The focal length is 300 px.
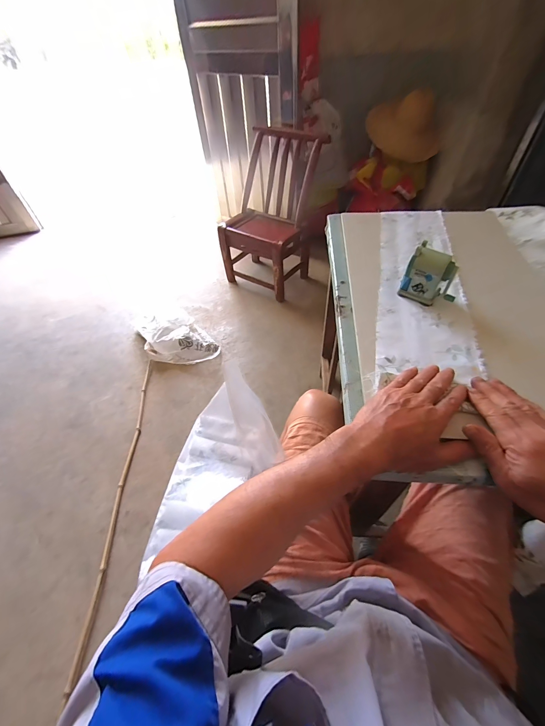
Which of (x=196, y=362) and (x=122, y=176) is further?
(x=122, y=176)

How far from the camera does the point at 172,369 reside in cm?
124.4

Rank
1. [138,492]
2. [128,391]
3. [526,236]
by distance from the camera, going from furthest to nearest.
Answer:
[128,391] > [138,492] > [526,236]

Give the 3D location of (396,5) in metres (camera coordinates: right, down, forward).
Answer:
(0.598, -1.722, 1.443)

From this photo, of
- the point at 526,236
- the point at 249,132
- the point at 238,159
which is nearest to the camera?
the point at 526,236

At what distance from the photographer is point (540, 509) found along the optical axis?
0.960ft

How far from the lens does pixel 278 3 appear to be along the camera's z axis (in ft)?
3.834

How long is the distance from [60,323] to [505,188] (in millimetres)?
2333

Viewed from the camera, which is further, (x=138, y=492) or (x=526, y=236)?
(x=138, y=492)

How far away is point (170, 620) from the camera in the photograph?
8.59 inches

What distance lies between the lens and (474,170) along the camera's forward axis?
1449 mm

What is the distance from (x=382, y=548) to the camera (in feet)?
1.744

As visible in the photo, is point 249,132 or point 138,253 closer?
point 249,132

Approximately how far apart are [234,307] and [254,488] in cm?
127.0

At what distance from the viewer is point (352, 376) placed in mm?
429

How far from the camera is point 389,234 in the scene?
2.150 ft

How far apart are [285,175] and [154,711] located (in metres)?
1.643

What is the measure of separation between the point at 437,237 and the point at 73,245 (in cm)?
221.8

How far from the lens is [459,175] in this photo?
1497mm

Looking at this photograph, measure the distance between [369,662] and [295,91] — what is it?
1.793m

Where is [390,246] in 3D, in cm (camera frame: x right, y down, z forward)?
(24.5, -24.2, 62.4)

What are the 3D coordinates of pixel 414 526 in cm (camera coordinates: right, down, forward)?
(24.8, 28.6, 52.2)

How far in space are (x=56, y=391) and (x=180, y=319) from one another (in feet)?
1.833
